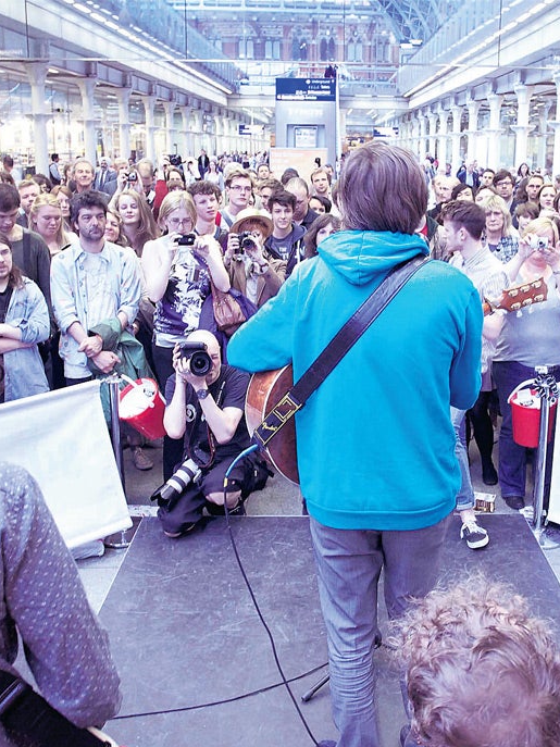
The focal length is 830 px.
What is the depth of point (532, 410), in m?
4.45
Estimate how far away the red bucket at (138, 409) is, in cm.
444.9
